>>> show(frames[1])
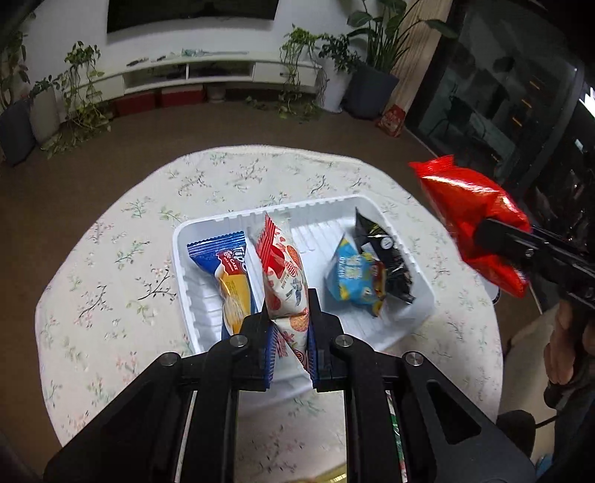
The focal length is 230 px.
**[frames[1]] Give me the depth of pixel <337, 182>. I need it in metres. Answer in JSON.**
{"answer_m": 0.436}

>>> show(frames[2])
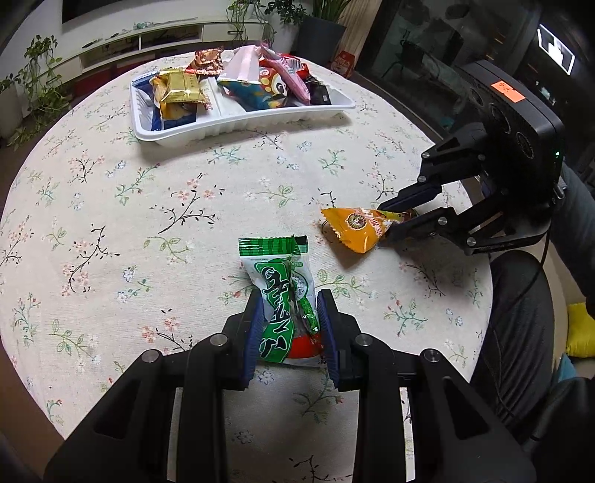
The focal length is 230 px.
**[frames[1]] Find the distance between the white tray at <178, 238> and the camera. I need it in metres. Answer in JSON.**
{"answer_m": 0.251}

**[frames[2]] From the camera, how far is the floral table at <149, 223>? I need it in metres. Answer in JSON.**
{"answer_m": 0.164}

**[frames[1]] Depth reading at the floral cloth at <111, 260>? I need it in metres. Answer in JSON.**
{"answer_m": 0.240}

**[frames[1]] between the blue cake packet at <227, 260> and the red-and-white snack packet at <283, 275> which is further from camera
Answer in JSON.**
{"answer": "blue cake packet"}

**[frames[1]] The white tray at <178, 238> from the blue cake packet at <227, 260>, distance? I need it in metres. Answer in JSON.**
{"answer_m": 0.072}

